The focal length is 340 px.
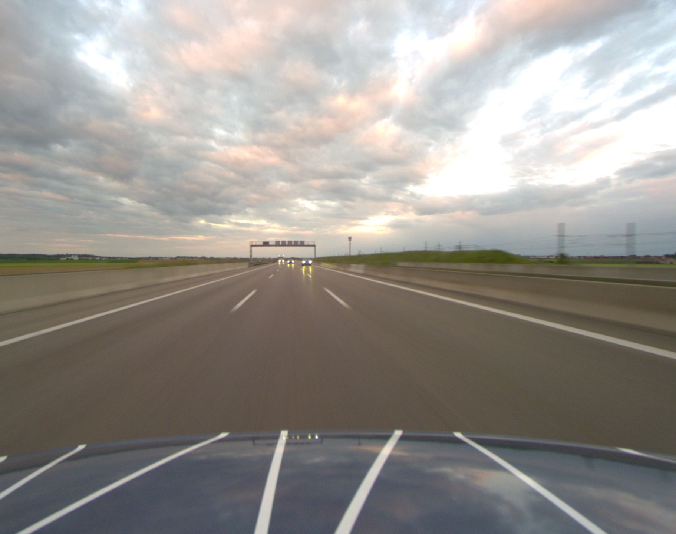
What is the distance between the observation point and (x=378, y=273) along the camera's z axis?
86.8 ft

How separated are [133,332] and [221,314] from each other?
2.89m

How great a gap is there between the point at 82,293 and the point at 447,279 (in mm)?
15848

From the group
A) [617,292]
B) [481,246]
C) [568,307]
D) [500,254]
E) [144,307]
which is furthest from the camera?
[481,246]

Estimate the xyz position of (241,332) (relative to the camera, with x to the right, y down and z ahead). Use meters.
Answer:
(-2.23, 1.49, 7.42)

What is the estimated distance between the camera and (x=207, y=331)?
752 cm

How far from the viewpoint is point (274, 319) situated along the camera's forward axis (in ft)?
29.9

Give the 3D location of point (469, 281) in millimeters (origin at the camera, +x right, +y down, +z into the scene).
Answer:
(4751, 537, 13649)

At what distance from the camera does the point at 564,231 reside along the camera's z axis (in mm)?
69959

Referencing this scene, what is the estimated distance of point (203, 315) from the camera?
386 inches

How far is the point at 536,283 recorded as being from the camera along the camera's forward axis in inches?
401

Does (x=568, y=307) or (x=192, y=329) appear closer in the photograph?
(x=192, y=329)

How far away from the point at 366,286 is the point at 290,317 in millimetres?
9502

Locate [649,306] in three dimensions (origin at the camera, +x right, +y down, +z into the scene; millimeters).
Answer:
(5653, 723, 7310)

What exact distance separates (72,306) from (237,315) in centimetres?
778

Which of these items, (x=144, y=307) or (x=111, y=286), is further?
(x=111, y=286)

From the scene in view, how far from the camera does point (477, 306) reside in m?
11.1

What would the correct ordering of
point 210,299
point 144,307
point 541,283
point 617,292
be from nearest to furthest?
point 617,292
point 541,283
point 144,307
point 210,299

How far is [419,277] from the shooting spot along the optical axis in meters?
18.3

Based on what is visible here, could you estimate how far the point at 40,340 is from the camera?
6.54 m

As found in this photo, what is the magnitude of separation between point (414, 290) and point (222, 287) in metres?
10.9

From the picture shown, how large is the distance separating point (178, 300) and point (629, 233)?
83590 mm

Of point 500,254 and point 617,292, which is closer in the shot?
point 617,292
